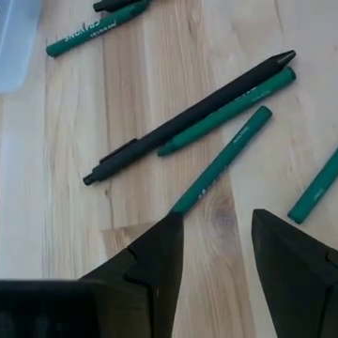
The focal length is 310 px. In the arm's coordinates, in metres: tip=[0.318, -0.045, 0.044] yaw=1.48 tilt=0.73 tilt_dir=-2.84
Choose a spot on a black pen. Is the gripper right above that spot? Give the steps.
Black pen: at (189, 117)
Where the gripper would land: (245, 238)
Gap right in the image ~ -0.026 m
Gap up in the image ~ 0.068 m
Image right, in the arm's axes = (cos(yaw), sin(yaw)) = (cos(1.48), sin(1.48)) = (0.091, 0.996)
Image up, in the arm's axes = (-sin(yaw), cos(yaw)) = (-0.996, 0.091)
Move = gap right * image right + gap up * image up = -0.026 * (0.091, 0.996) + 0.068 * (-0.996, 0.091) = (-0.070, -0.020) m
New position = tip + move = (0.318, -0.045) + (-0.070, -0.020) = (0.248, -0.065) m
Distance to move = sqrt((-0.070)**2 + (-0.020)**2) = 0.073 m
Lined up (within 0.02 m)? 0.073 >= 0.02, so no
